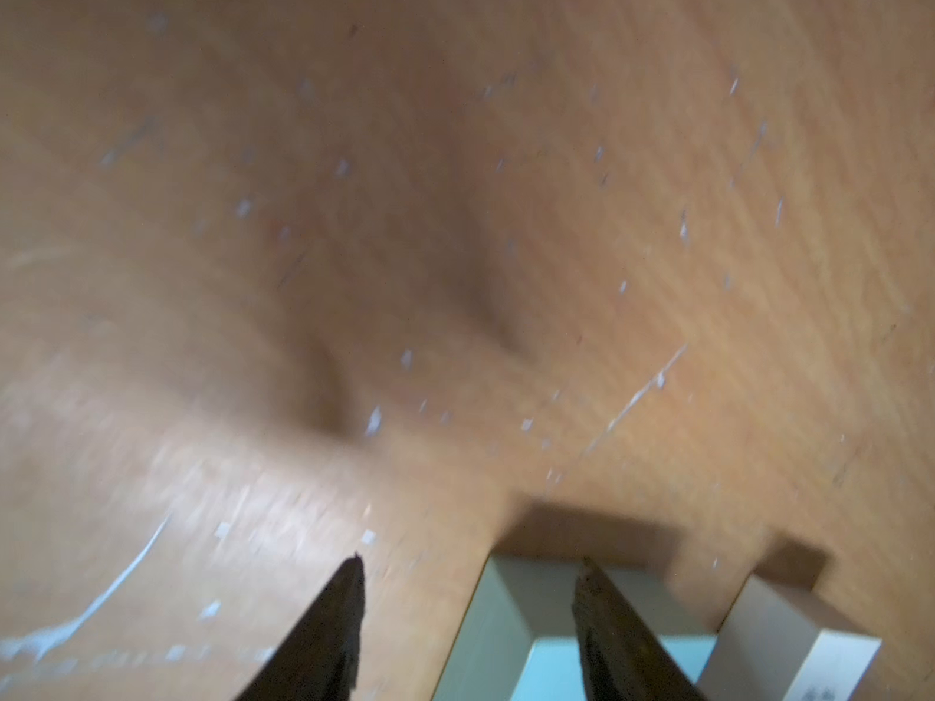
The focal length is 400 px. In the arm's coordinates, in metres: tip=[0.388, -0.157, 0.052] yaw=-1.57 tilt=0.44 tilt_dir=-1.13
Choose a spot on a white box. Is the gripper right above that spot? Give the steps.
White box: pixel (791, 650)
Spot straight below the gripper: (404, 476)
Offset right in the image ≈ 0.185 m
Offset up in the image ≈ -0.120 m
Image right, in the arm's axes = (cos(yaw), sin(yaw)) = (cos(-1.57), sin(-1.57)) = (0.001, -1.000)
Image up, in the arm's axes = (-sin(yaw), cos(yaw)) = (1.000, 0.001)
Move = offset right * image right + offset up * image up = 0.185 * (0.001, -1.000) + (-0.120) * (1.000, 0.001) = (-0.120, -0.185) m
Target = tip + move = (0.388, -0.157) + (-0.120, -0.185) = (0.268, -0.342) m
Distance to move = sqrt((-0.120)^2 + (-0.185)^2) = 0.221 m
Lined up (within 0.02 m)? 0.221 >= 0.02, so no
